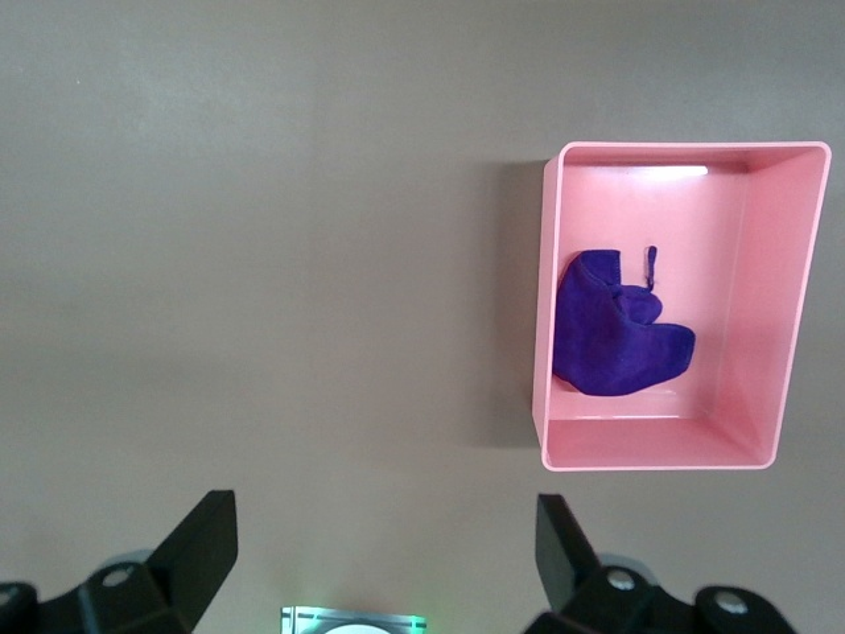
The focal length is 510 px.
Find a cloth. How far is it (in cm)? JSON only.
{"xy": [610, 337], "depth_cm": 54.4}
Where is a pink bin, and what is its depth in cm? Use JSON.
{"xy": [792, 318], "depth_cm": 49.5}
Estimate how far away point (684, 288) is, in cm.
57.6
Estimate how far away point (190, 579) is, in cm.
12.0
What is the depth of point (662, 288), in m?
0.58
